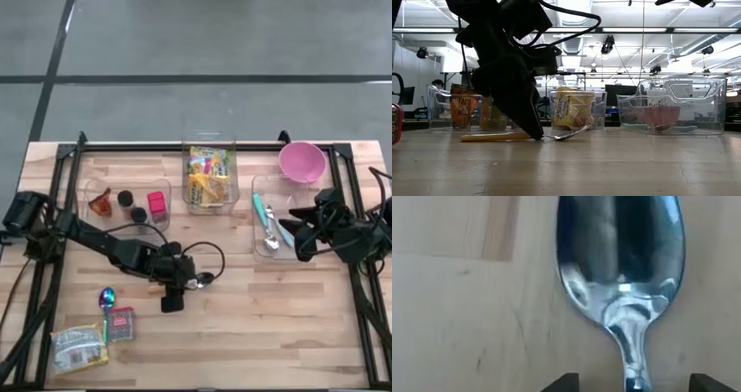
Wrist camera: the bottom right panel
How much further along its pointing direction must the tool tip go to reach the level of the spoon at pixel column 621, row 249? Still 1.1 centimetres.
My fingers vs the spoon at pixel column 621, row 249: how far apart, left to right? Approximately 0.5 centimetres to the left.
